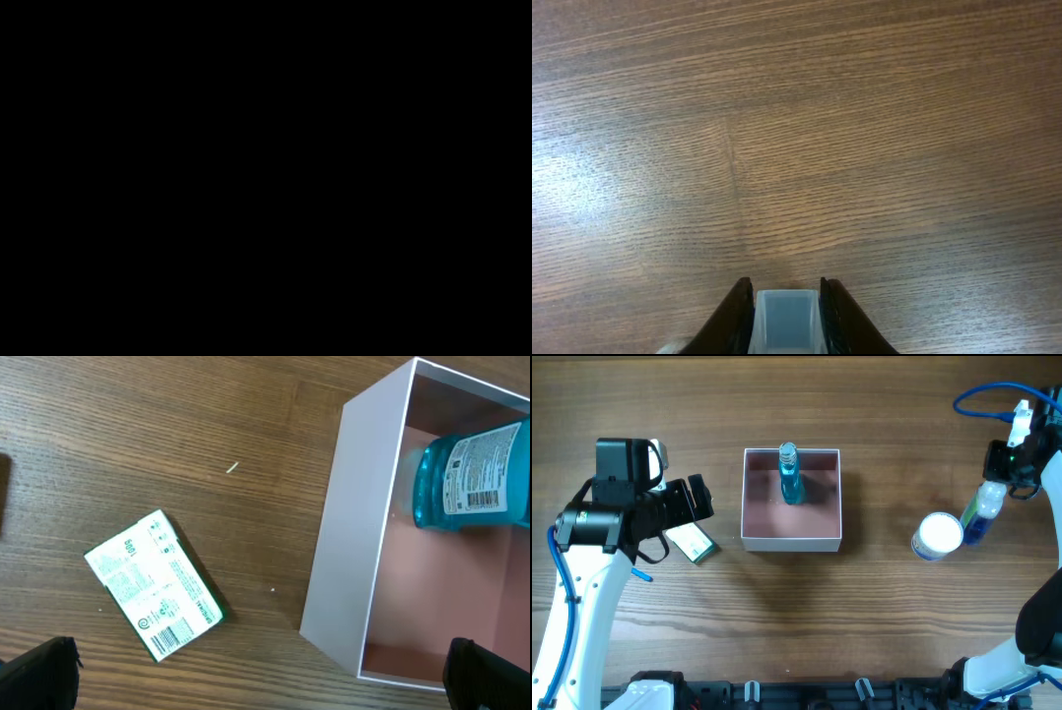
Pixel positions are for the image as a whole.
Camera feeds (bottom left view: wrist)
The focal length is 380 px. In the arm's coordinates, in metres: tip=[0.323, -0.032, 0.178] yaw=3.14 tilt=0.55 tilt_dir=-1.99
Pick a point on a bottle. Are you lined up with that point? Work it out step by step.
Bottle: pixel (504, 479)
Going straight down, the gripper lands at: (202, 581)
Gap right in the image: about 0.179 m
Gap up in the image: about 0.065 m
Image right, in the arm's axes = (cos(yaw), sin(yaw)) = (cos(3.14), sin(3.14)) = (-1.000, 0.002)
Image up, in the arm's axes = (-sin(yaw), cos(yaw)) = (-0.002, -1.000)
Move = gap right * image right + gap up * image up = 0.179 * (-1.000, 0.002) + 0.065 * (-0.002, -1.000) = (-0.179, -0.065) m
Goal = tip + move = (0.323, -0.032) + (-0.179, -0.065) = (0.144, -0.097) m
Length of the move = sqrt((-0.179)^2 + (-0.065)^2) = 0.190 m
Lined up (within 0.02 m)? 0.190 >= 0.02, so no
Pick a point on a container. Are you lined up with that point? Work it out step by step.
Container: pixel (339, 562)
Going straight down, the gripper lands at: (202, 581)
Gap right in the image: about 0.090 m
Gap up in the image: about 0.012 m
Image right, in the arm's axes = (cos(yaw), sin(yaw)) = (cos(3.14), sin(3.14)) = (-1.000, 0.002)
Image up, in the arm's axes = (-sin(yaw), cos(yaw)) = (-0.002, -1.000)
Move = gap right * image right + gap up * image up = 0.090 * (-1.000, 0.002) + 0.012 * (-0.002, -1.000) = (-0.090, -0.012) m
Goal = tip + move = (0.323, -0.032) + (-0.090, -0.012) = (0.233, -0.044) m
Length of the move = sqrt((-0.090)^2 + (-0.012)^2) = 0.091 m
Lined up (within 0.02 m)? 0.091 >= 0.02, so no
